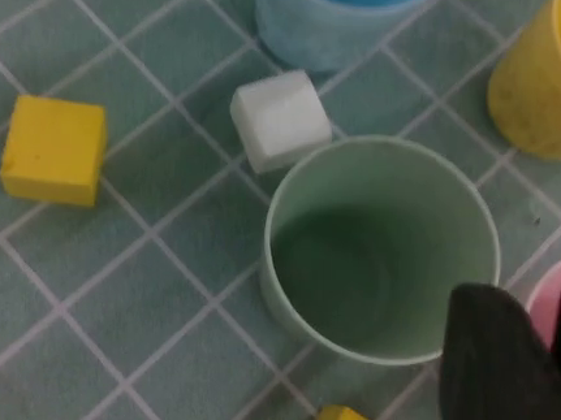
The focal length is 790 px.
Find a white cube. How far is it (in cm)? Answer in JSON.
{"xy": [279, 121], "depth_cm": 33.4}
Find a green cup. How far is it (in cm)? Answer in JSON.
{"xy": [379, 243], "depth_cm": 33.7}
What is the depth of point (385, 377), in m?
0.330
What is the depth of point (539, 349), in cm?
9.4
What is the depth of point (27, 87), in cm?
36.8
